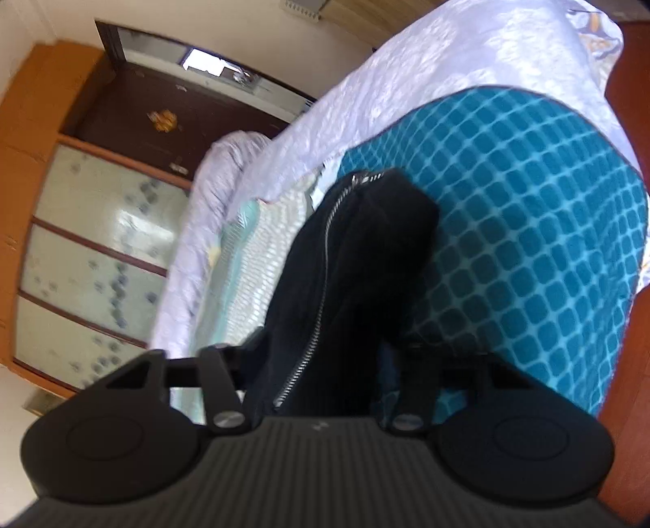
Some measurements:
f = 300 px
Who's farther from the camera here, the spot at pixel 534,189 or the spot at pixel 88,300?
The spot at pixel 88,300.
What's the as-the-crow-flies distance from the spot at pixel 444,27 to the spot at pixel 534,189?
6.4 inches.
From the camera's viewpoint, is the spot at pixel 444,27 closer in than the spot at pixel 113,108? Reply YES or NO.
YES.
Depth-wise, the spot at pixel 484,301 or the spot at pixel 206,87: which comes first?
The spot at pixel 484,301.
